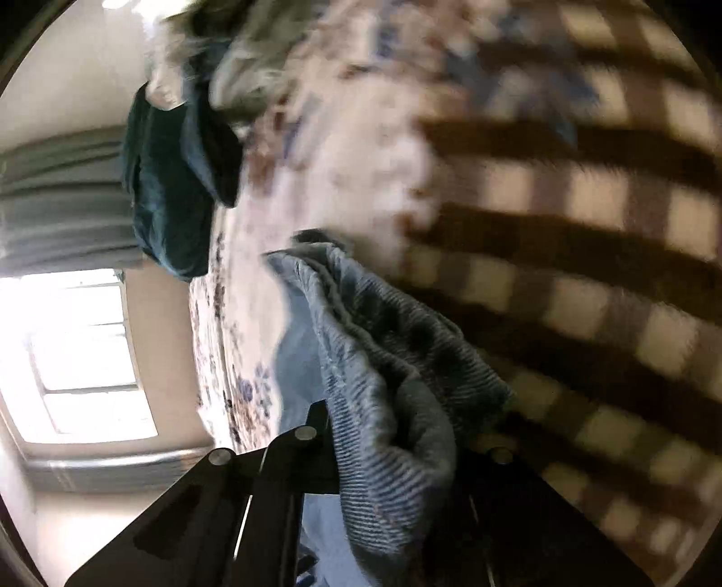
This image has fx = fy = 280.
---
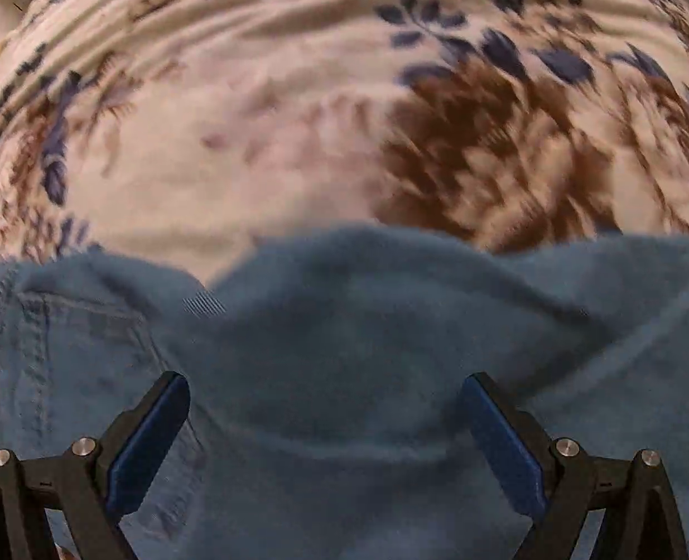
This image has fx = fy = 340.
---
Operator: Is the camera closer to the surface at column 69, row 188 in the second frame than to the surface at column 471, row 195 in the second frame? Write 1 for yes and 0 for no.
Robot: 0
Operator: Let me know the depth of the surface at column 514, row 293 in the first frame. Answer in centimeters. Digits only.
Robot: 8.6
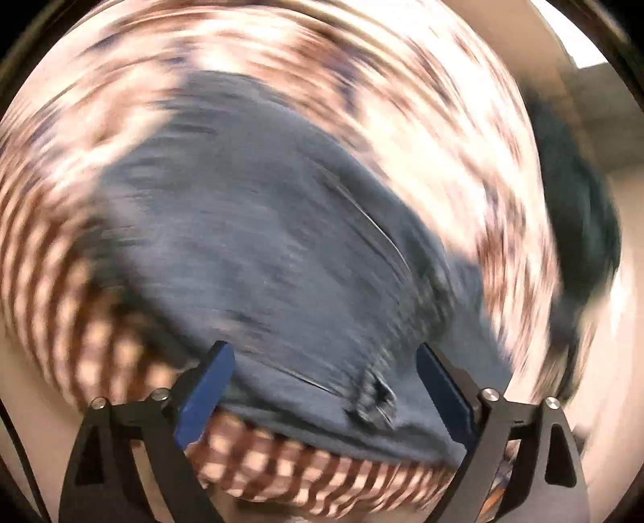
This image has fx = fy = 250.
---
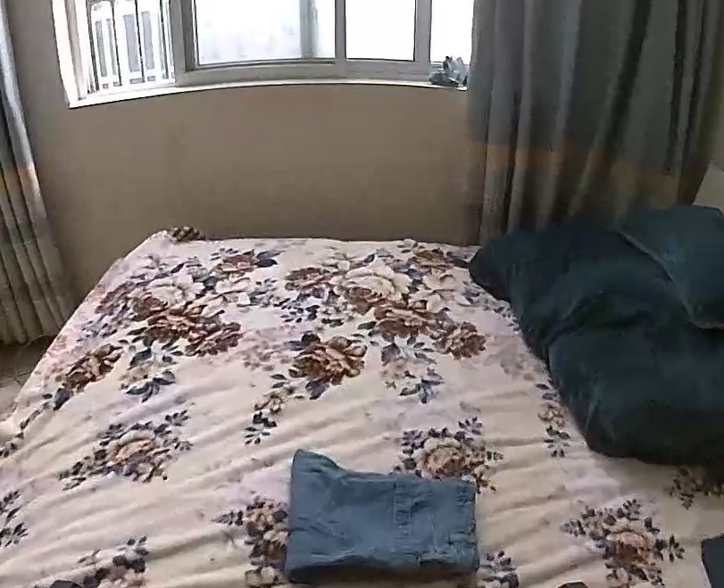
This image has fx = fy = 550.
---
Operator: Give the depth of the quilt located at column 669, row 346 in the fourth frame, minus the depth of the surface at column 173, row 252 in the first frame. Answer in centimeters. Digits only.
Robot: 41.9
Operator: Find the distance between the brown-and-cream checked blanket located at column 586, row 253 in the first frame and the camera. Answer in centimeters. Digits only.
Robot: 6.4
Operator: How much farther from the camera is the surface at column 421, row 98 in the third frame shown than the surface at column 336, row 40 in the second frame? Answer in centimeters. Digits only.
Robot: 11.3
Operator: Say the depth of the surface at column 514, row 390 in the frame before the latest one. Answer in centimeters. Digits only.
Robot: 41.8
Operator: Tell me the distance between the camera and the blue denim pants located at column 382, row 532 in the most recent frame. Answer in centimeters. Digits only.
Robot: 80.5
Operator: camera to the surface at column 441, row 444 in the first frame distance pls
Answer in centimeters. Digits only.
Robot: 6.4
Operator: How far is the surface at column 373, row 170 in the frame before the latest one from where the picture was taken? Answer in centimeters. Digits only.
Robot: 23.0
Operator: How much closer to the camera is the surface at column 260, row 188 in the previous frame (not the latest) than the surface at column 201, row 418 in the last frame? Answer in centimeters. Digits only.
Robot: 90.1
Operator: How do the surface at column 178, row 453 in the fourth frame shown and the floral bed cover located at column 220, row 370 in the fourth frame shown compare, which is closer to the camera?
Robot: surface at column 178, row 453 in the fourth frame shown
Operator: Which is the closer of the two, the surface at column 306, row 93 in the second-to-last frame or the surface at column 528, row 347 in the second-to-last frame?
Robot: surface at column 306, row 93 in the second-to-last frame
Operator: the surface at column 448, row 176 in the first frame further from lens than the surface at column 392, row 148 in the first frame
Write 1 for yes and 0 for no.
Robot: 0
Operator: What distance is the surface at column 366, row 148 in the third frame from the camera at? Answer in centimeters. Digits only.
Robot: 22.8
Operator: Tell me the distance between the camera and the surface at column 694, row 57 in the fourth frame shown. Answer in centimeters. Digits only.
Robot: 152.7
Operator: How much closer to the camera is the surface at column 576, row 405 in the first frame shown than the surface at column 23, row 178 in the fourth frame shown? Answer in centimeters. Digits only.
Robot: 177.0
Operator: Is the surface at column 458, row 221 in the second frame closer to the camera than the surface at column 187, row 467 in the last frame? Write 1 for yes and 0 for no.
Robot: 1
